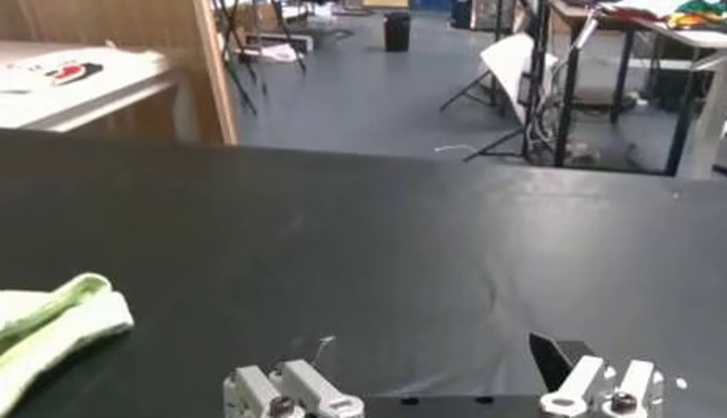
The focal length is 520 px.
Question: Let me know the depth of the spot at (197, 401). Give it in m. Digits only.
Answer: 0.314

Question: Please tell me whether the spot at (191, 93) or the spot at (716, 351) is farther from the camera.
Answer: spot at (191, 93)

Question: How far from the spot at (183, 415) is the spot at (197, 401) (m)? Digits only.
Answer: 0.011

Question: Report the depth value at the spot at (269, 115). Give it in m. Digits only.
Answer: 3.546

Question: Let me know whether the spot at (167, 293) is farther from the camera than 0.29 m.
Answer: yep

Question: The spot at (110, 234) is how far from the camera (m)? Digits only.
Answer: 0.495

